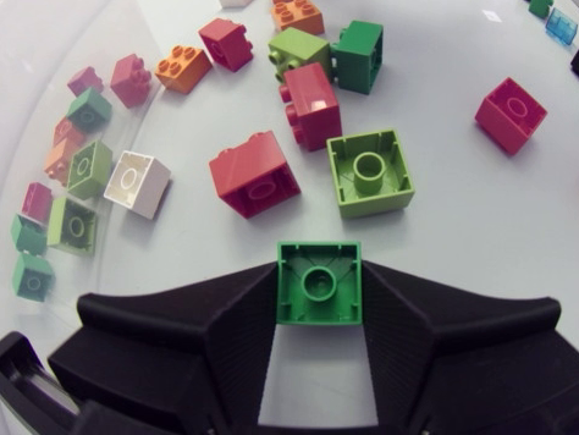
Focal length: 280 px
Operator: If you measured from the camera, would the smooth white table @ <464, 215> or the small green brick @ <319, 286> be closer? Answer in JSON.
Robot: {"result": "small green brick"}
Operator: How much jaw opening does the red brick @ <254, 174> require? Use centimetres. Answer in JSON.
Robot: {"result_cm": 3.1}
